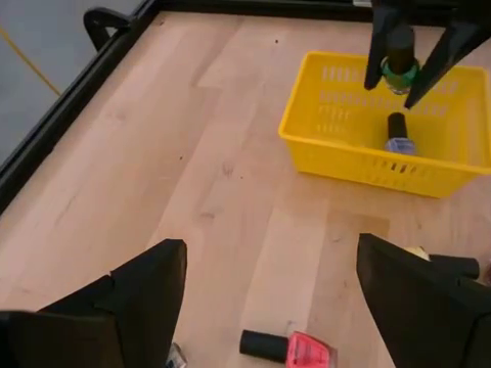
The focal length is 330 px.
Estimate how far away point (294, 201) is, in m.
0.286
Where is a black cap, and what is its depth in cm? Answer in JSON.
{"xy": [263, 346], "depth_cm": 21.4}
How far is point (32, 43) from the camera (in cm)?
213.8
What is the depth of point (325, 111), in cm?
32.8
